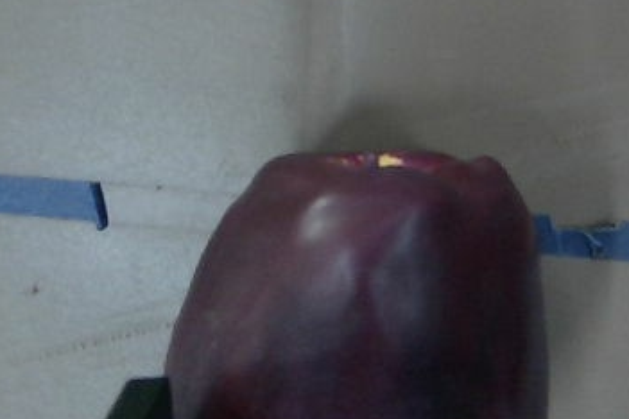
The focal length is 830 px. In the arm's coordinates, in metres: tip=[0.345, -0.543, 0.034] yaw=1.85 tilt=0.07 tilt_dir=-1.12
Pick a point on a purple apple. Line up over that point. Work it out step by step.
Purple apple: at (357, 355)
Spot straight below the gripper: (420, 393)
Offset right in the image ≈ -0.010 m
Offset up in the image ≈ 0.014 m
Image right, in the arm's axes = (cos(yaw), sin(yaw)) = (cos(1.85), sin(1.85)) = (-0.276, 0.961)
Image up, in the arm's axes = (-sin(yaw), cos(yaw)) = (-0.961, -0.276)
Move = offset right × image right + offset up × image up = -0.010 × (-0.276, 0.961) + 0.014 × (-0.961, -0.276) = (-0.011, -0.013) m
New position = tip + move = (0.345, -0.543) + (-0.011, -0.013) = (0.334, -0.556) m
Distance to move = √((-0.011)² + (-0.013)²) = 0.017 m
Already lined up (within 0.02 m)? 0.017 < 0.02, so yes
